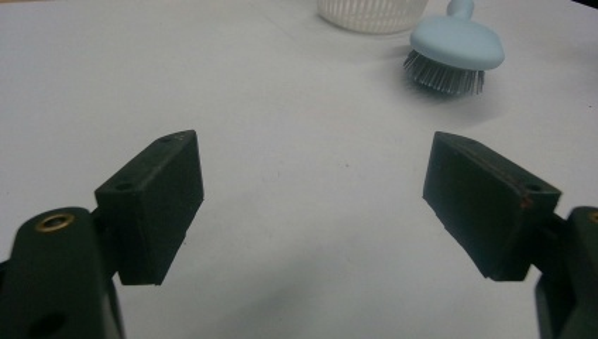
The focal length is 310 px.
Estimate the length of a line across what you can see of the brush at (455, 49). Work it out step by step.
Physical size ~ 6.3 cm
Edge pixels: (418, 24), (484, 70)
Apparent size = sqrt((484 - 418)**2 + (70 - 24)**2) = 80 px
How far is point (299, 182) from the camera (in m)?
0.172
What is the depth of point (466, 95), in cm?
26.2
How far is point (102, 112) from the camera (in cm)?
19.8
